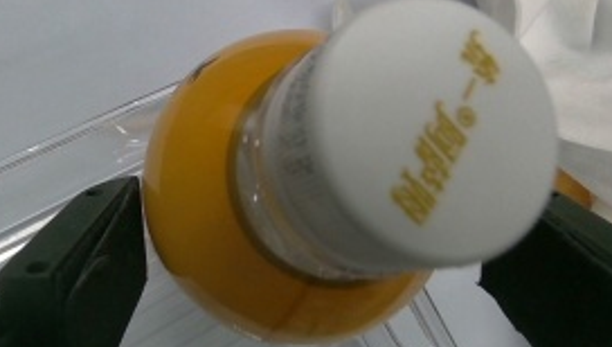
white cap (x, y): (428, 136)
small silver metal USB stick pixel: not in the image
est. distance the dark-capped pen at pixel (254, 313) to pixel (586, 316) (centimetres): no dark-capped pen in view
